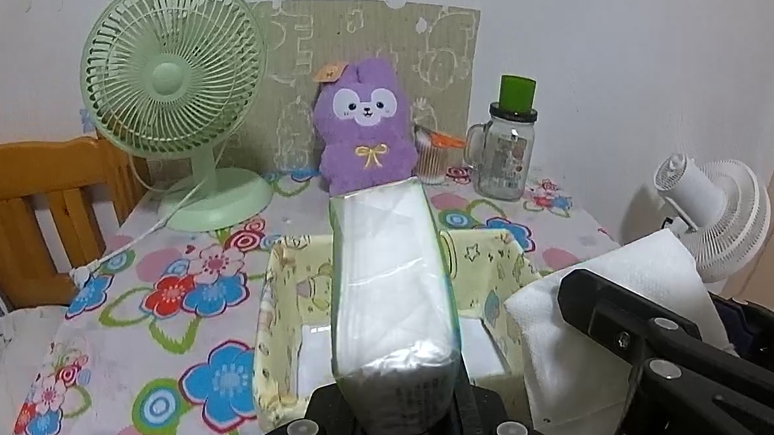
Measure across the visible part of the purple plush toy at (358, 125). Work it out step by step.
Actual size ≈ 13.5 cm
Edges: (316, 132), (410, 118)
Apparent size = √((410 − 316)² + (132 − 118)²) = 95 px
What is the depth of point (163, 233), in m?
0.47
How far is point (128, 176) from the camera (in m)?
0.55
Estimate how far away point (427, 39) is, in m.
0.58
